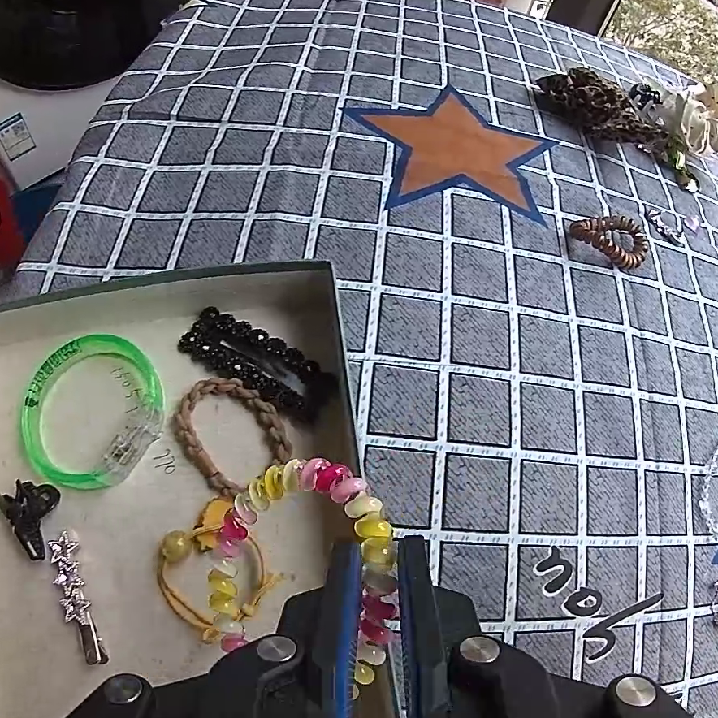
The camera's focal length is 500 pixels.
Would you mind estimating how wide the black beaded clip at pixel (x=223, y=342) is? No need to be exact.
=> 0.03 m
